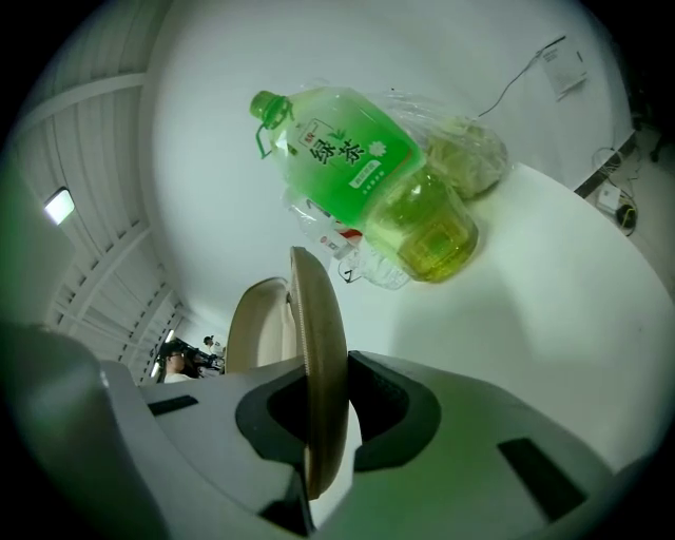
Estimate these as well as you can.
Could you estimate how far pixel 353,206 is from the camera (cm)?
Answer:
13.7 cm
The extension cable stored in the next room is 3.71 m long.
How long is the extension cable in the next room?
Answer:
The extension cable is 3.71 m long.
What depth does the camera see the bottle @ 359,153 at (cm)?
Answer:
10.9 cm
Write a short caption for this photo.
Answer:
A robot gripper works at a white table with a green-labelled drink and some clear plastic packaging on it.
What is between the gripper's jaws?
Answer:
an open tan zippered case
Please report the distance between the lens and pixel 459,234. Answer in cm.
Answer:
15.3 cm
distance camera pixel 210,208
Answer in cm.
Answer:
102.4 cm
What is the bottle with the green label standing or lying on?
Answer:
a white table
